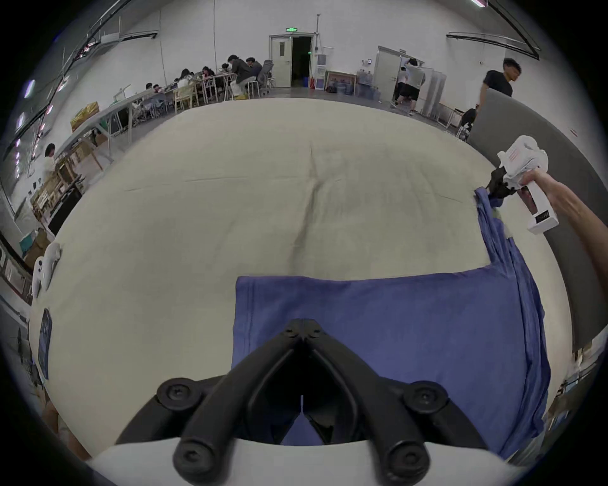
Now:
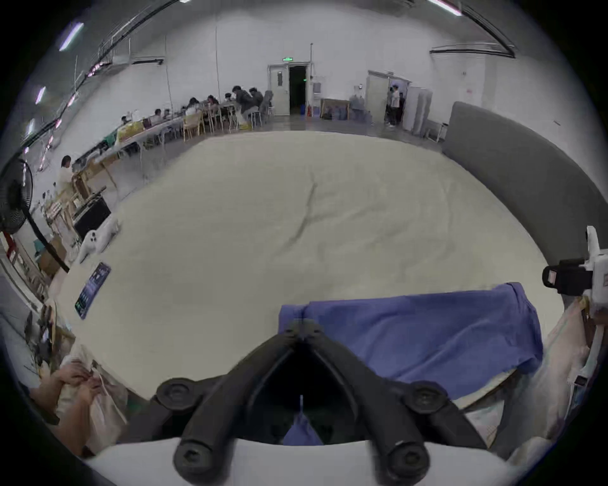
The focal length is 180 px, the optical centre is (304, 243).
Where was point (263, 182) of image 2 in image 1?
[220, 178]
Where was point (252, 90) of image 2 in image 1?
[249, 60]
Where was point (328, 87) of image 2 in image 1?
[334, 60]
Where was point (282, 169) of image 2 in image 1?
[259, 150]
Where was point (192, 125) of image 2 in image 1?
[184, 97]
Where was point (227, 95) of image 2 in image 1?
[224, 66]
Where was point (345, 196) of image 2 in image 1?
[369, 214]
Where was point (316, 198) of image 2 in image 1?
[312, 220]
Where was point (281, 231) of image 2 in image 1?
[228, 321]
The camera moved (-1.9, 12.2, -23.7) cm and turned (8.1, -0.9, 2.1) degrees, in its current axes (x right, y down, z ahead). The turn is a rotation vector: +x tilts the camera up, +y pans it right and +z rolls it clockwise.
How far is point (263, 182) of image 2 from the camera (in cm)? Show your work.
Match in image 1: (220, 178)
Lens distortion: too large to triangulate
Estimated depth ≈ 53.4 cm
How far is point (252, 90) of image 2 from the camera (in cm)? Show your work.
Match in image 1: (249, 60)
Lens distortion: too large to triangulate
Estimated depth ≈ 368.1 cm
